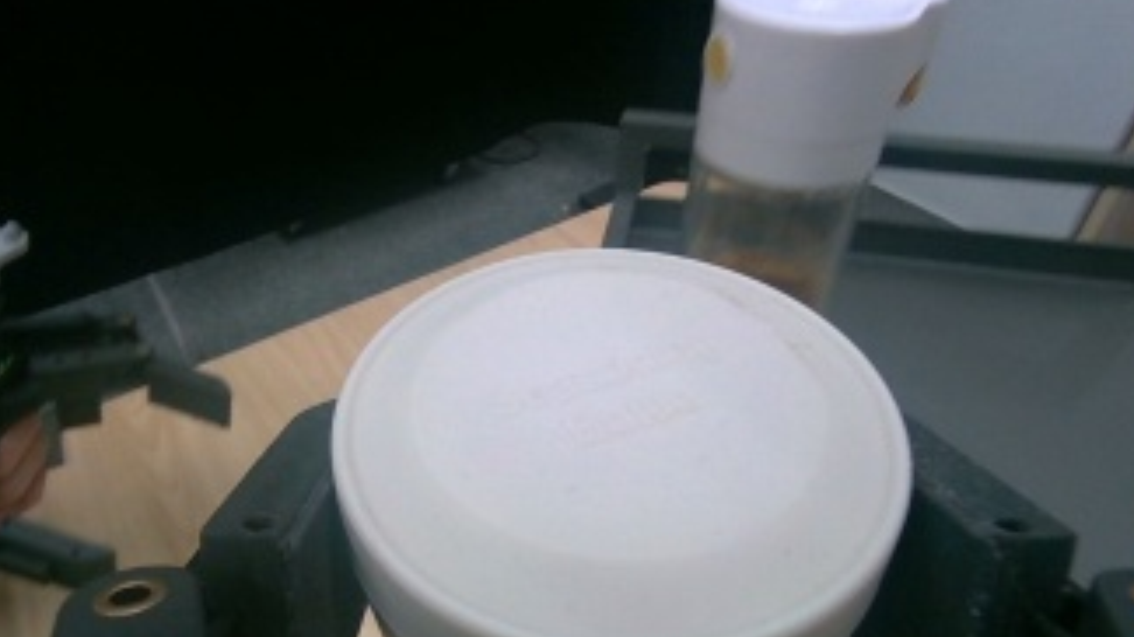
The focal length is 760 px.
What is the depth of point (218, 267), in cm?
164.5
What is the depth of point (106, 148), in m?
1.230
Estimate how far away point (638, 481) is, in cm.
6.9
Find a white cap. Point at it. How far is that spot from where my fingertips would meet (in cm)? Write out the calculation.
Where the fingertips would meet: pixel (587, 440), depth ≈ 11.2 cm
White cap: pixel (624, 449), depth ≈ 7.1 cm
Ahead = object depth − fingertip depth = 7.1 − 11.2 = -4.1 cm
Right of the fingertips ≈ 0.0 cm
Down from the fingertips ≈ -0.2 cm
Total distance = √(ahead² + right² + down²) = √((-4.1)² + 0.0² + (-0.2)²) = 4.1 cm
